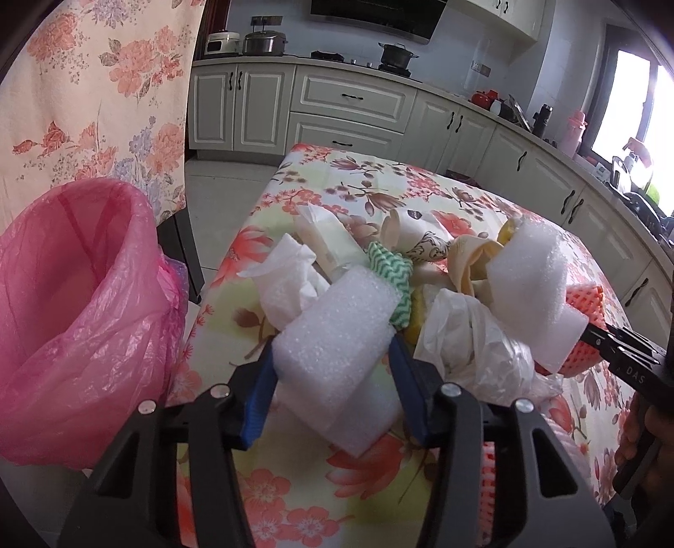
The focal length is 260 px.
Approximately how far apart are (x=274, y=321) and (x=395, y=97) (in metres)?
1.627

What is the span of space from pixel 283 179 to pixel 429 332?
27.7cm

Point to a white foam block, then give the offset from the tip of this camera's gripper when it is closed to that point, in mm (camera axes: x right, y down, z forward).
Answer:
(337, 350), offset (1, -4, -25)

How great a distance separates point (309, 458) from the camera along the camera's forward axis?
127mm

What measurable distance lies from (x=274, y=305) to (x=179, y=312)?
83 millimetres

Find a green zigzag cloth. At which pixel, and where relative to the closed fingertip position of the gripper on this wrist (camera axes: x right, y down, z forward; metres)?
(392,270), offset (0.042, -0.040, 0.059)

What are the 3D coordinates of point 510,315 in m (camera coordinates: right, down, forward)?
(0.100, 0.022, 0.124)

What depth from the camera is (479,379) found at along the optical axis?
0.368ft

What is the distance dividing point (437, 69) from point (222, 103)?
1627 millimetres

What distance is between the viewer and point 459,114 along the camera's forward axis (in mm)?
1280

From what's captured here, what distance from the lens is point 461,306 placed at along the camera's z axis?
0.437 ft

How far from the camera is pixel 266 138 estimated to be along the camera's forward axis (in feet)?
5.008

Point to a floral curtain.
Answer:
[97, 84]

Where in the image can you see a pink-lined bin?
[63, 304]

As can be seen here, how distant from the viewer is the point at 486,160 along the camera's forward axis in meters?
1.422

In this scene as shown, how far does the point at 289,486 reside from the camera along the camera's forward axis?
11.2cm

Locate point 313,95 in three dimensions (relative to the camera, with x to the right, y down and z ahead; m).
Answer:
(-0.134, -1.117, 1.301)

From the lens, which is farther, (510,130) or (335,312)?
(510,130)

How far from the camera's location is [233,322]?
0.179 metres

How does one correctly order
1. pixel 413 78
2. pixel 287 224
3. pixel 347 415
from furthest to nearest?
pixel 413 78 → pixel 287 224 → pixel 347 415

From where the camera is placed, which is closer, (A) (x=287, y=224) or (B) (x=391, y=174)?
(A) (x=287, y=224)

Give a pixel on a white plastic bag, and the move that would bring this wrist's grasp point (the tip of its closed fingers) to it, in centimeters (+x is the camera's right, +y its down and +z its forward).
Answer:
(476, 342), offset (7.5, -0.1, -1.0)
